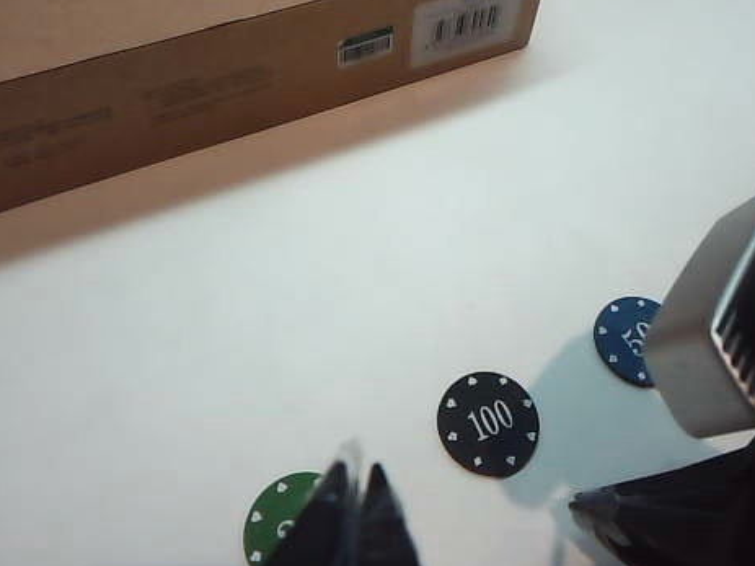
Would a right-to-left scan of this photo reach the blue chip at (625,336) before the black chip at (488,424)?

Yes.

Suppose the image were accidentally flipped left-to-right. On which side of centre would the rectangular box at (199,31) then be, left or right?

Right.

To push the black chip at (488,424) closer to the blue chip at (625,336), which way in the camera image should the gripper shove it, left or right?

Right.

If the image centre were the origin and the x-axis pointed right, would the rectangular box at (199,31)'s x value be positive or negative?

Negative.

